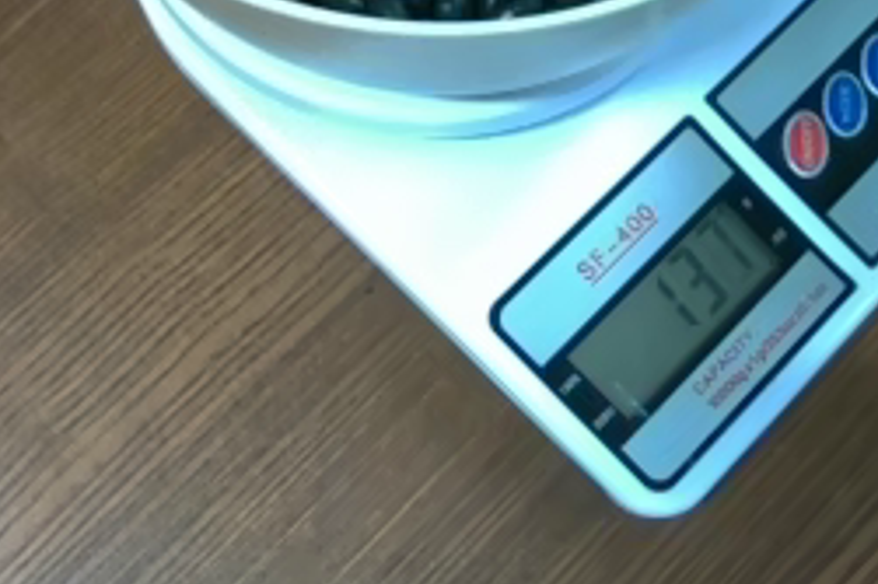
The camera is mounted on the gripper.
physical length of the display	5.1 centimetres
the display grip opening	2.1 centimetres
